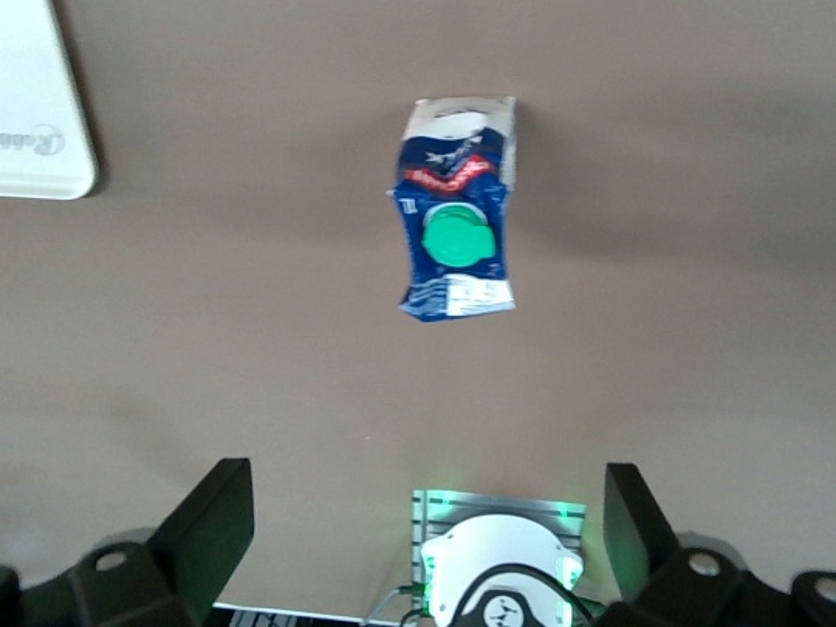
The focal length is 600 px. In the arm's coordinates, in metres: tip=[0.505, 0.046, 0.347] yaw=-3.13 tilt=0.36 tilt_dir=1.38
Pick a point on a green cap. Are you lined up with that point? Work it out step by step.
Green cap: at (459, 237)
Going straight down, the gripper lands at: (471, 241)
Error right in the image ≈ -0.007 m
Error up in the image ≈ 0.002 m
Image right, in the arm's axes = (cos(yaw), sin(yaw)) = (cos(-3.13), sin(-3.13)) = (-1.000, -0.012)
Image up, in the arm's axes = (-sin(yaw), cos(yaw)) = (0.012, -1.000)
Move = error right × image right + error up × image up = -0.007 × (-1.000, -0.012) + 0.002 × (0.012, -1.000) = (0.007, -0.002) m
Goal = tip + move = (0.505, 0.046) + (0.007, -0.002) = (0.512, 0.044) m
Distance to move = √(0.007² + (-0.002)²) = 0.007 m
Lined up (within 0.02 m)? 0.007 < 0.02, so yes
